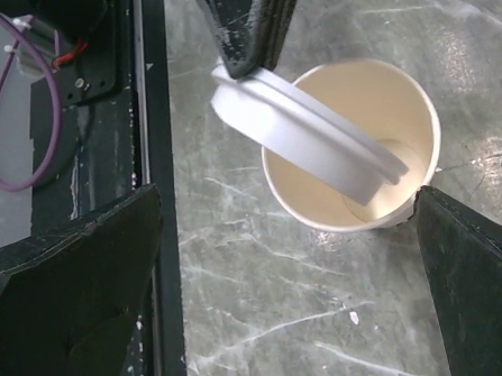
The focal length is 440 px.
Along the line the hand is pointing, how far ahead of the fingertips does the white domed lid lie, in inches?
about 0.5 inches
